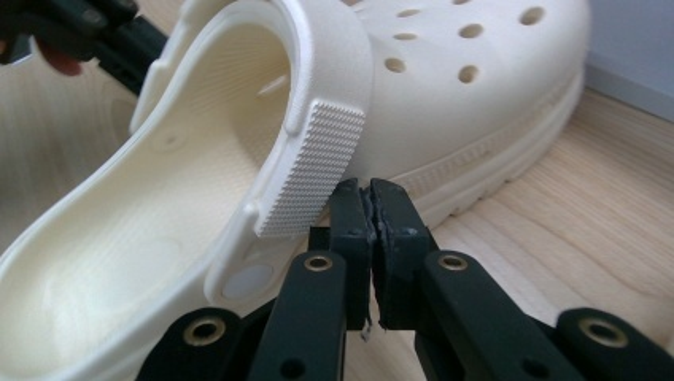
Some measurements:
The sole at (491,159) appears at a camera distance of 140 millimetres.
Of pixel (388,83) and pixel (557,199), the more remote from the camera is pixel (557,199).
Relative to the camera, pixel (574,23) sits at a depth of 125 millimetres.
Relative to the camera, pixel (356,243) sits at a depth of 74 millimetres.
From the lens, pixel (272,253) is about 95 millimetres away.
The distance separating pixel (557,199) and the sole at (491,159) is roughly 39 millimetres.
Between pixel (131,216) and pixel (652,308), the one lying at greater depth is pixel (131,216).
